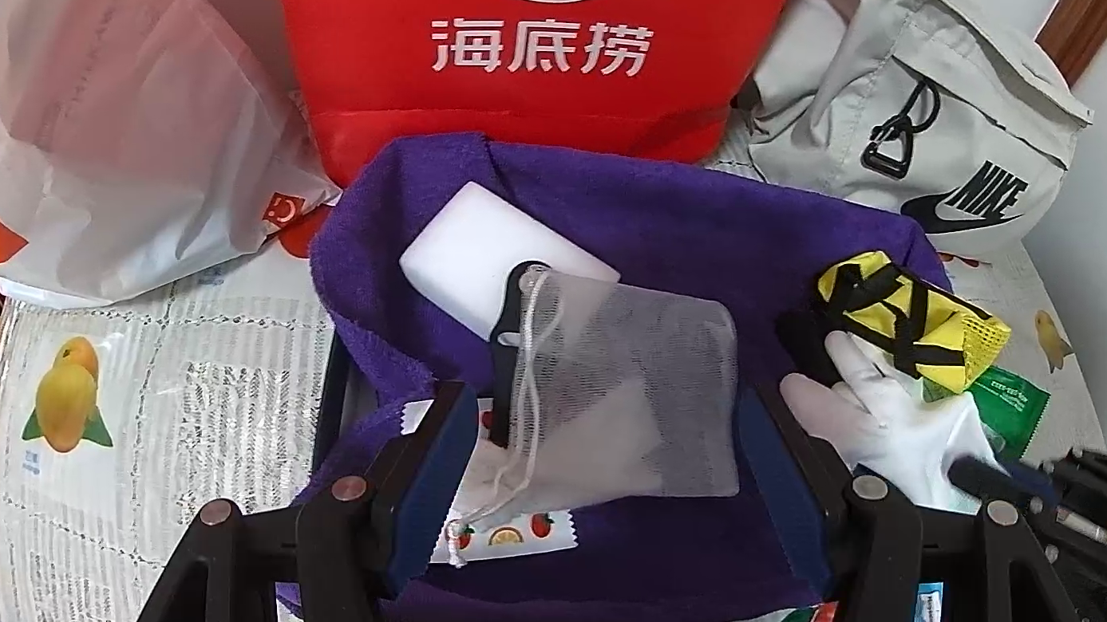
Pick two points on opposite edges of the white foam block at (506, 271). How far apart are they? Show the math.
Real size ≈ 5.3 cm
Edge pixels: (469, 329), (538, 222)
Apparent size = sqrt((538 - 469)^2 + (329 - 222)^2) = 127 px
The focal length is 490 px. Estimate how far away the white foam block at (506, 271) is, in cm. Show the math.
Distance from the camera = focal length * real size / apparent size = 490 * 5.3 / 127 = 20.4 cm
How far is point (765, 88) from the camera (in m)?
0.262
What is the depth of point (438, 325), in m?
0.208
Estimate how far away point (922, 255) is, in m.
0.278
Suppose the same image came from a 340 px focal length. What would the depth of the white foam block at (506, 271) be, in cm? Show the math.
Distance from the camera = focal length * real size / apparent size = 340 * 5.3 / 127 = 14.2 cm
